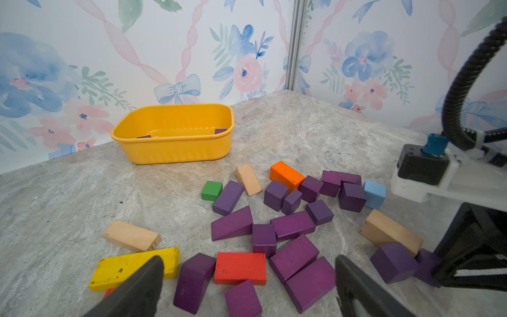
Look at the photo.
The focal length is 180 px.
1. Calculate the tool-frame translation, excluding approach, that aligns the gripper with the purple bar at column 314, row 282. No need to be exact.
That's 72 mm to the right and 115 mm down.
2. The yellow block at column 115, row 270 right of the gripper? True or false?
False.
3. With 40 mm more along my pointing direction, would I still be short of the yellow block at column 115, row 270? True or false?
True.
4. Depth to the purple bar at column 314, row 282, please. No need to be exact.
Around 199 mm.
